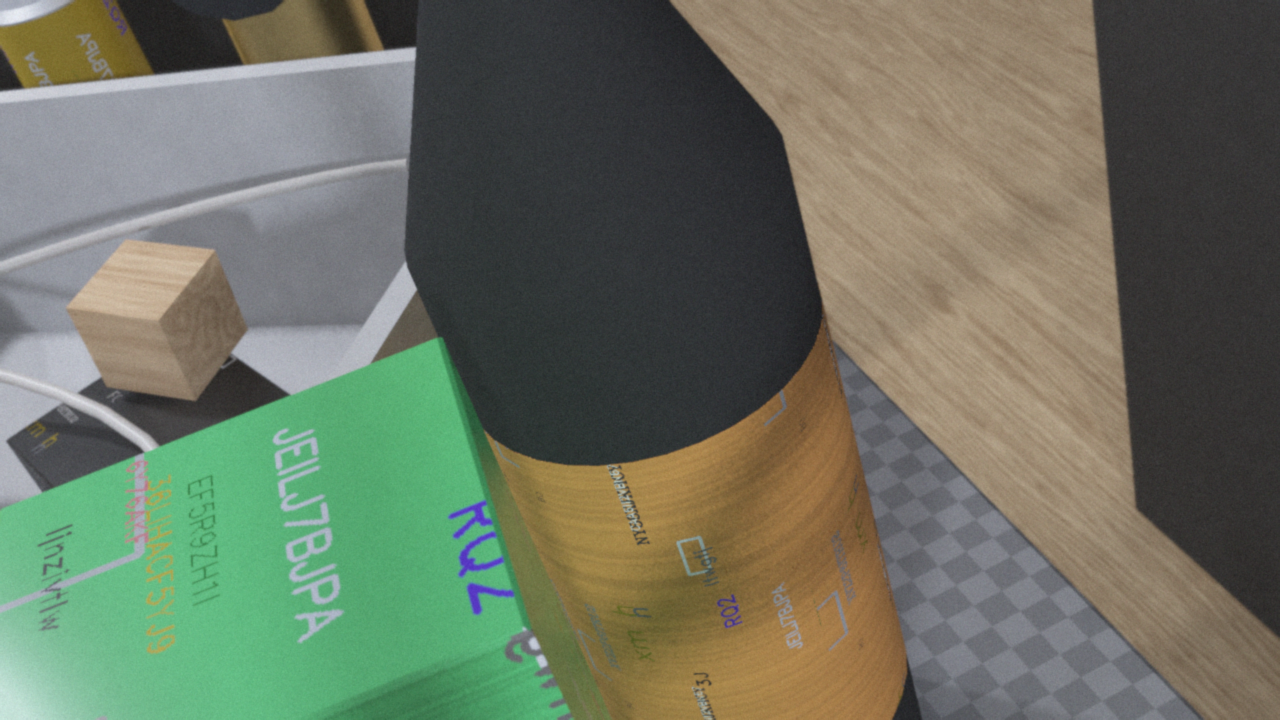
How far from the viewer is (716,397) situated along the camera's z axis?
27.2 cm

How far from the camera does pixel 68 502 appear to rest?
0.221 m

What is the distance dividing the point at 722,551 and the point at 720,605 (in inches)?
0.58

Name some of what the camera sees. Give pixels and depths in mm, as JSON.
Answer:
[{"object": "block", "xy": [159, 319], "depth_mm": 445}]

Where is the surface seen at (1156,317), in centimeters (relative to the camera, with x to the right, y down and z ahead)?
(36.5, -3.0, 105.1)

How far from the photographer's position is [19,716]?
0.617 ft

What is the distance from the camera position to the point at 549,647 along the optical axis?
19.5 centimetres

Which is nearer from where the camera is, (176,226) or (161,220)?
(161,220)

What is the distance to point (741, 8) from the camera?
213.0 cm

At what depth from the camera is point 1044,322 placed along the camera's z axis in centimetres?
143.3

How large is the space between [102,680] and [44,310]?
1.721 feet

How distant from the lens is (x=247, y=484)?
8.38 inches

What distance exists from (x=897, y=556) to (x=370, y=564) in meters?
0.276

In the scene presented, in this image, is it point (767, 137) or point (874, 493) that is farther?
point (874, 493)

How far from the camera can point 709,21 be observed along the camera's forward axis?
2125mm

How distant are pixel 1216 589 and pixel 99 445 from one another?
92.6 centimetres

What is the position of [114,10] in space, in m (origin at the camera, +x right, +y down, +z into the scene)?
(-0.232, -0.154, 0.655)

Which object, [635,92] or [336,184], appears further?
[336,184]
